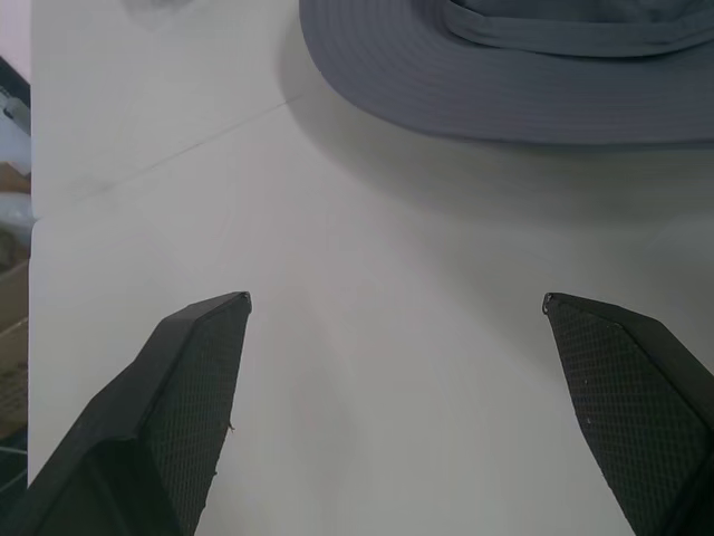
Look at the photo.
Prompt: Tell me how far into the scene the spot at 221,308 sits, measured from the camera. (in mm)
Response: Roughly 83 mm.

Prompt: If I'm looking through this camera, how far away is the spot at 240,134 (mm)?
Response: Maybe 305 mm.

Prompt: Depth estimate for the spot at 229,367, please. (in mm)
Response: Looks like 87 mm.

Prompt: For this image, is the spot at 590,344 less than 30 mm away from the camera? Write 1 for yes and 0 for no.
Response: 0

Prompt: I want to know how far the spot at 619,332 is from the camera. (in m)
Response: That's 0.074 m.

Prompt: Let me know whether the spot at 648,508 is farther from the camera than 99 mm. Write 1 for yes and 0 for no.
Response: 0

